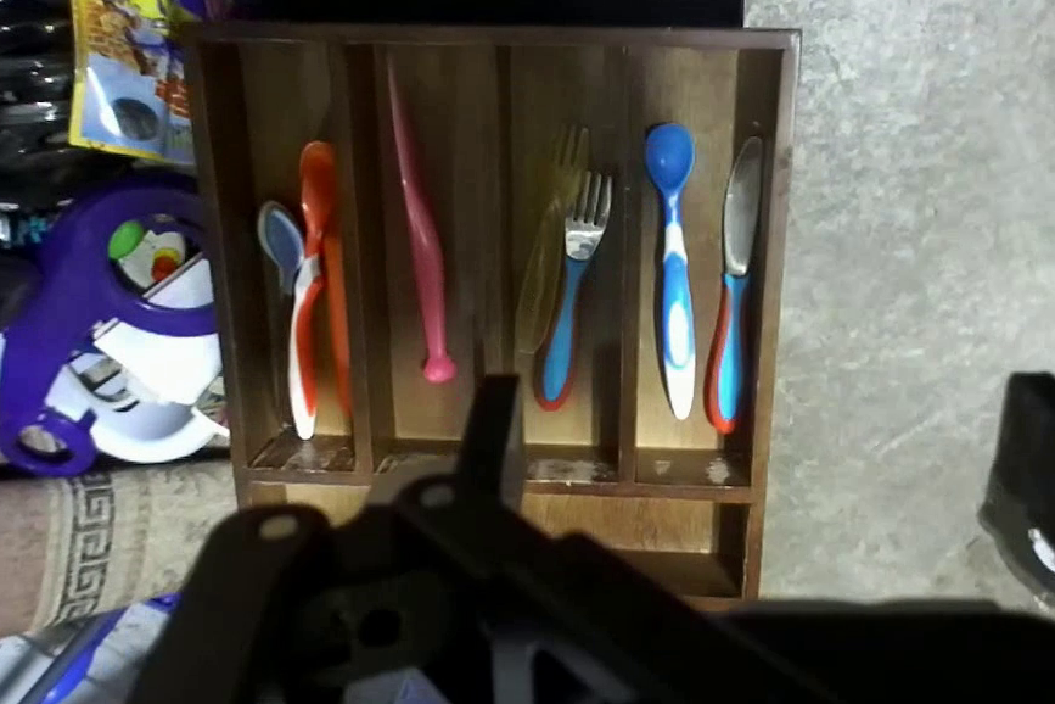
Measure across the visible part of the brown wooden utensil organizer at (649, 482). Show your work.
Real size ≈ 28.6 cm
Edges: (219, 310), (776, 319)
Size in pixels = √((776 - 219)² + (319 - 310)²) = 557 px
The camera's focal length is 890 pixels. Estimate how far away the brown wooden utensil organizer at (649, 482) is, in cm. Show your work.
Depth = focal length · real size / size in pixels = 890 · 28.6 / 557 = 45.7 cm
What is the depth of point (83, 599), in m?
1.015
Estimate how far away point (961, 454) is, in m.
1.246
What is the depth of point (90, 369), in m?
1.003
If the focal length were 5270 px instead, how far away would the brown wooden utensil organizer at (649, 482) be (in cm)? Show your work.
Depth = focal length · real size / size in pixels = 5270 · 28.6 / 557 = 270.6 cm
